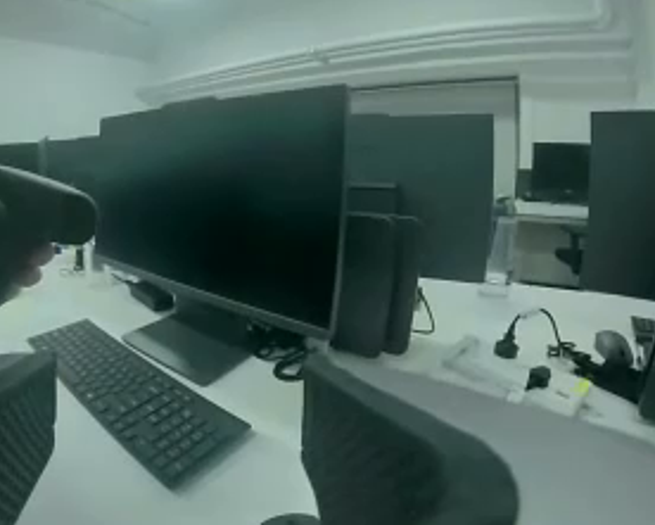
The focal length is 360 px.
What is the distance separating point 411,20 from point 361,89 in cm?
87.7

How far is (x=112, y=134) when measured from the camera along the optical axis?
0.590 m

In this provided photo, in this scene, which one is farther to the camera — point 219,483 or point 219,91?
point 219,91

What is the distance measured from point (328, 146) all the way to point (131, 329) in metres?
0.521

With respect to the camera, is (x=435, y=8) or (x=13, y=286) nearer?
(x=13, y=286)

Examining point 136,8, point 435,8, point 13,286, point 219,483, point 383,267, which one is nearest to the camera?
point 13,286

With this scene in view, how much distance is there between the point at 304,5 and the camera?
3139 mm

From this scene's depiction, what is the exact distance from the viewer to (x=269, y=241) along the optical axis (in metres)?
0.495

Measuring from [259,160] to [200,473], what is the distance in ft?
1.313

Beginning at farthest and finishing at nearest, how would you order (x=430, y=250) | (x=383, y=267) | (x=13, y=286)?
(x=430, y=250) → (x=383, y=267) → (x=13, y=286)

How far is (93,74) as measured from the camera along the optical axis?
332.4 centimetres

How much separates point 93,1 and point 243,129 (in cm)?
480.0

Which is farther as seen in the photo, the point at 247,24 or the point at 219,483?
the point at 247,24

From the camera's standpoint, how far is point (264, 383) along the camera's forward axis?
57.1cm

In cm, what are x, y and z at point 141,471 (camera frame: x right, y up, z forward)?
(-18.5, -24.8, 35.4)

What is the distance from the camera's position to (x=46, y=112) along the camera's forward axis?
112.12 inches

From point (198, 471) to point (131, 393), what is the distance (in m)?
0.156

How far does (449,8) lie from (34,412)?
3.546 m

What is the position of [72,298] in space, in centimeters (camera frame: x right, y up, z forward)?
(-59.3, -11.5, 72.1)

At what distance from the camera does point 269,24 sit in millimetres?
3337

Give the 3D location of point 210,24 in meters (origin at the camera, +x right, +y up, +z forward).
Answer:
(-1.240, 2.900, 3.613)

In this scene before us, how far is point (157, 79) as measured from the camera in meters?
4.152

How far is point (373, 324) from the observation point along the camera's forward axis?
631 millimetres
